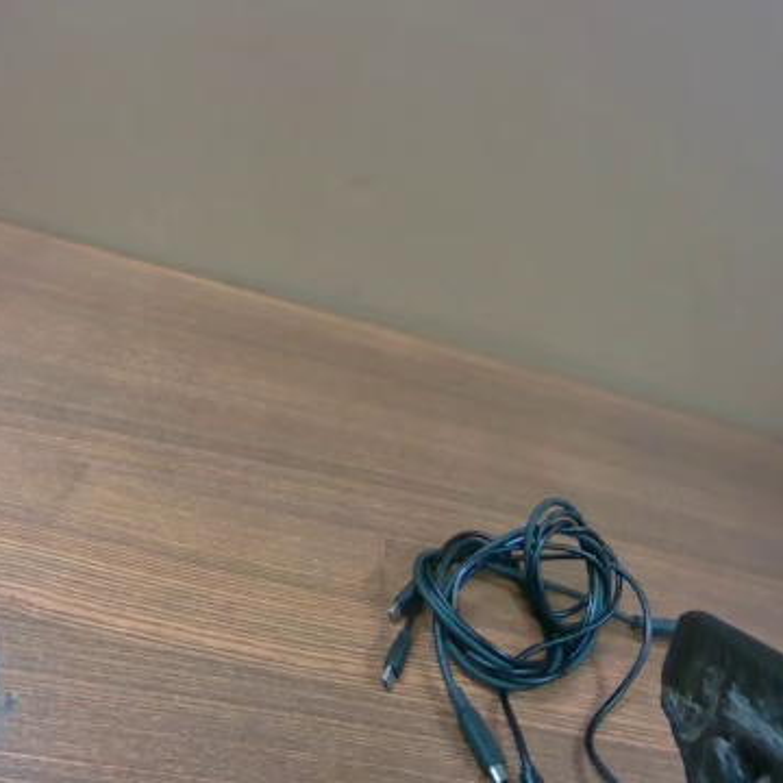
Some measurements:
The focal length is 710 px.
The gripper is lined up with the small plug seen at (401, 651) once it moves 3.0cm to the right and 17.2cm down.
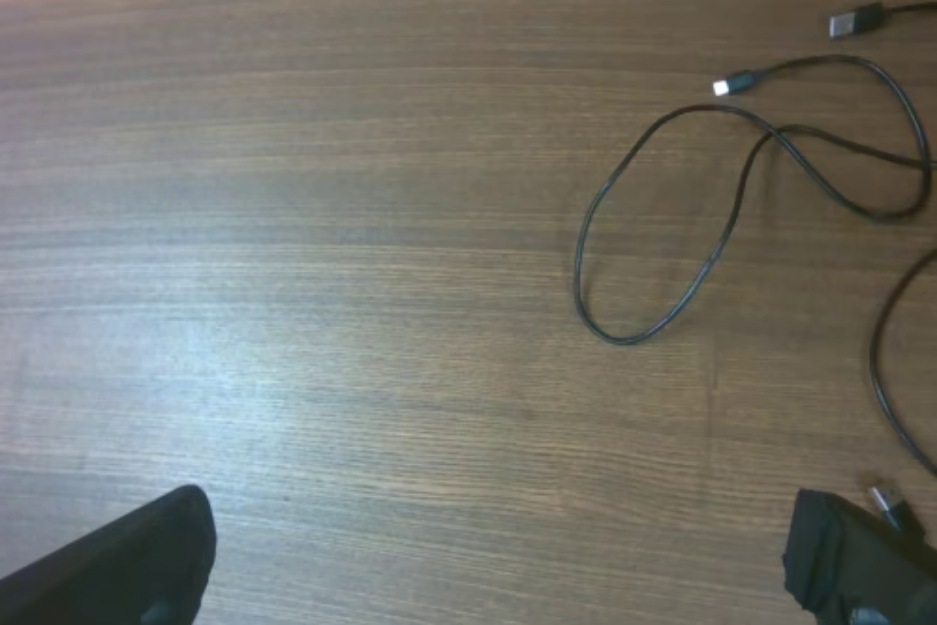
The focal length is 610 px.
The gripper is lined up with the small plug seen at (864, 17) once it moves 21.9cm to the right and 7.4cm up.
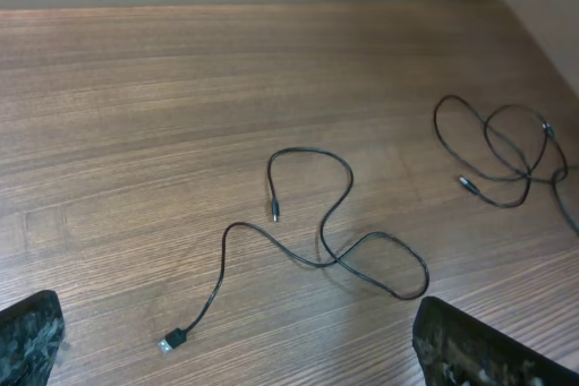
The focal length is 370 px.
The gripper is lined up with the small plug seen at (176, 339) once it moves 6.4cm to the left and 21.6cm down.
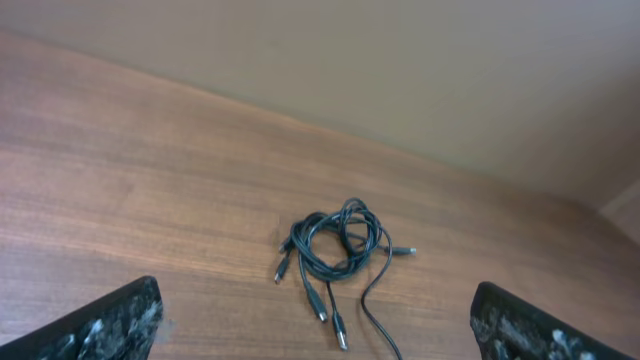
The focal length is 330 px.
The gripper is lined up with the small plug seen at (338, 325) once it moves 1.7cm to the right and 17.8cm down.
